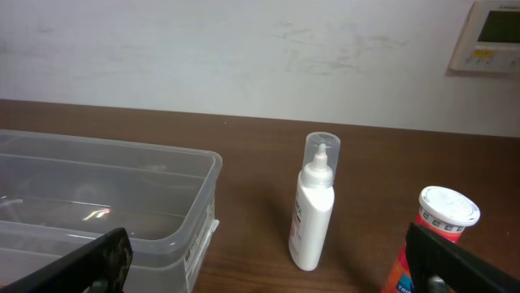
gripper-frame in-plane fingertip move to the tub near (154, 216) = 13 cm to the left, then 15 cm down
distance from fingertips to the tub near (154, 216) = 28 cm
